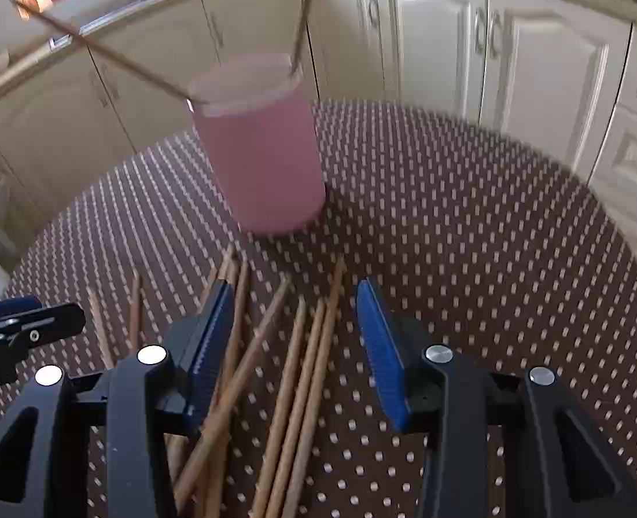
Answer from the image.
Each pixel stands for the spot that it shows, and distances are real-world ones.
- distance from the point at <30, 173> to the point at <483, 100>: 1.488 meters.
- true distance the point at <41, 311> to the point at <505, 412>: 0.195 meters.
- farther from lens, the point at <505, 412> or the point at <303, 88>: The point at <303, 88>.
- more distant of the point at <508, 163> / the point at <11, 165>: The point at <11, 165>.
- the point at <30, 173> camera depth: 0.878 meters.
